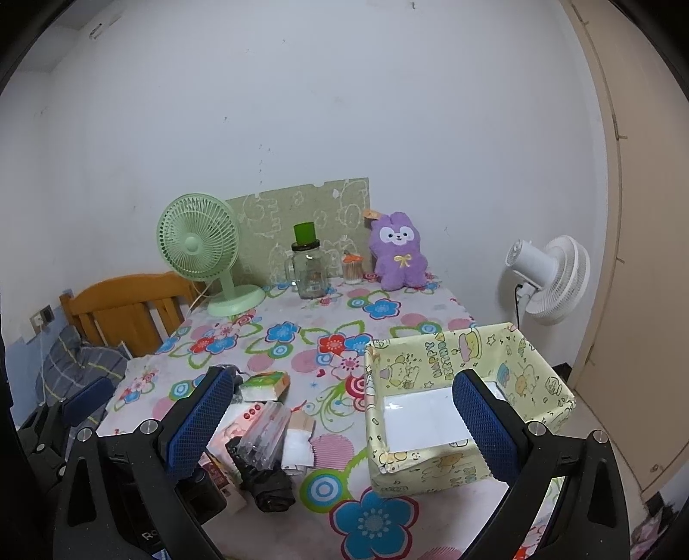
1. i need the depth for the point at (467, 222)
a) 42.2 inches
b) 29.1 inches
b
2. i need the depth for the point at (172, 213)
a) 31.0 inches
b) 12.2 inches
c) 49.5 inches
d) 19.4 inches
d
3. i need the depth for the point at (274, 160)
a) 14.5 inches
b) 46.7 inches
c) 26.1 inches
d) 83.8 inches
c
